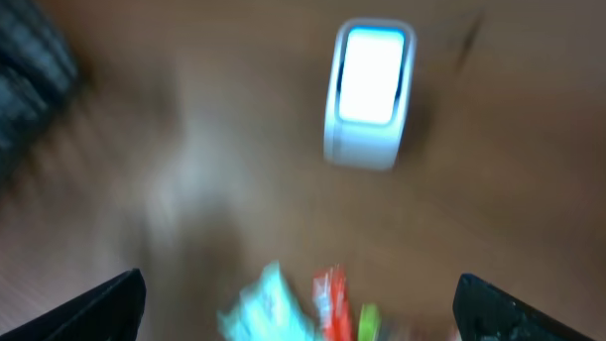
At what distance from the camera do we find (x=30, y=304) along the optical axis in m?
0.357

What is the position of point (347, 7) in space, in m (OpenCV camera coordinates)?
(0.070, -0.255, 0.502)

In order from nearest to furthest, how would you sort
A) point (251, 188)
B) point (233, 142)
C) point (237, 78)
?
point (251, 188)
point (233, 142)
point (237, 78)

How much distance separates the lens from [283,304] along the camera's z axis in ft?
1.081

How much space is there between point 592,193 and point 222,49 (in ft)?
1.673

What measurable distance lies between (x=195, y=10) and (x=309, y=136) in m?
0.318

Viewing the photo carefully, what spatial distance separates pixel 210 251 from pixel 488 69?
42.7 centimetres

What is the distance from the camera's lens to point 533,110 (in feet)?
1.318

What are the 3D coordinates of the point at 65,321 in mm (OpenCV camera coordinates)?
(-48, 31, 64)

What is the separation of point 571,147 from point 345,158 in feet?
0.868

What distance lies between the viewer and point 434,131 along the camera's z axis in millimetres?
402

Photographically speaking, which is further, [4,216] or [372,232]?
[4,216]

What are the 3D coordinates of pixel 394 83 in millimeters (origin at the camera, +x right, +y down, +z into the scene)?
(99, -94, 349)

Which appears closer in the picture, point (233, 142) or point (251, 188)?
point (251, 188)

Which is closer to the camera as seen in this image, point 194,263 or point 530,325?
point 530,325

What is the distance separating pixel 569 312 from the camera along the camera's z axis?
30.9cm

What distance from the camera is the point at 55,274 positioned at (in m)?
0.369

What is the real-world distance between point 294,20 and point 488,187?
14.46 inches

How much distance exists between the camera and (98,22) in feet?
1.799

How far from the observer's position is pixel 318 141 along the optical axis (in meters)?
0.411

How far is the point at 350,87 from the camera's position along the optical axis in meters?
0.356

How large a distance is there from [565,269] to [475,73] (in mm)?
255

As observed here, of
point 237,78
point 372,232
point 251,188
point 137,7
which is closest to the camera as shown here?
point 372,232
